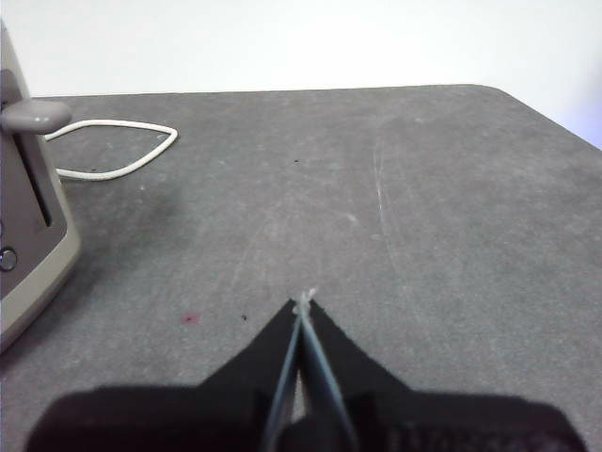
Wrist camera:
**Question:** Give the along-axis distance from the fingertip plane to the button at x=7, y=254.
A. 42.5 cm
B. 10.2 cm
C. 20.8 cm
**Answer:** B

**Question:** Compute the lateral displacement of the button at x=7, y=254 from the center of the fingertips.
A. left 16.9 cm
B. right 16.9 cm
**Answer:** A

